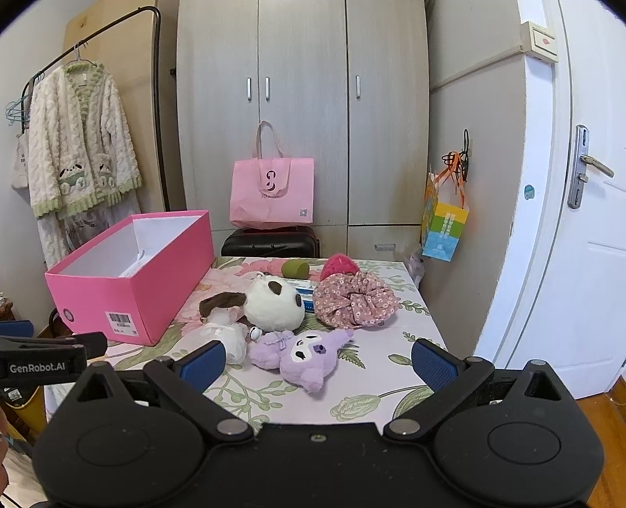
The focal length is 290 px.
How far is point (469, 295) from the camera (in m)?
0.809
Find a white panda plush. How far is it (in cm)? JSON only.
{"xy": [274, 303], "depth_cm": 35.2}
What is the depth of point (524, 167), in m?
0.509
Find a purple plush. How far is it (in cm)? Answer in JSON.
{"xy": [301, 354], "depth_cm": 30.0}
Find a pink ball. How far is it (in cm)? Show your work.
Pixel: (339, 265)
Edges: (322, 268), (354, 262)
Apparent size = √((354 − 322)² + (268 − 262)²) = 33 px
Actual size ≈ 5.0 cm
Distance = focal length × actual size ÷ apparent size = 290 × 5.0 ÷ 33 = 43.9 cm
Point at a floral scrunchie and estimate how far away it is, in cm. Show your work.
Pixel: (354, 299)
Edges: (313, 303), (396, 297)
Apparent size = √((396 − 313)² + (303 − 297)²) = 83 px
Actual size ≈ 11.3 cm
Distance = focal length × actual size ÷ apparent size = 290 × 11.3 ÷ 83 = 39.5 cm
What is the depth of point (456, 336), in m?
0.896
